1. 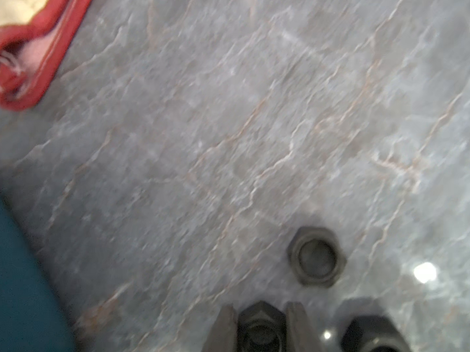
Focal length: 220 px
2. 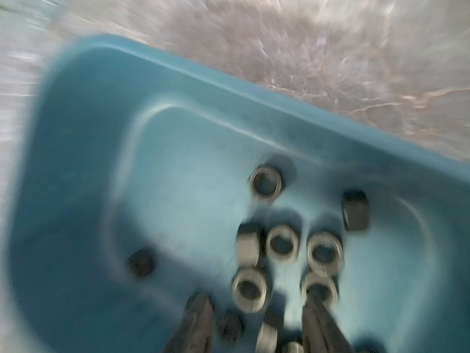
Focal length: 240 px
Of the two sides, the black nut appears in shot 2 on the right.
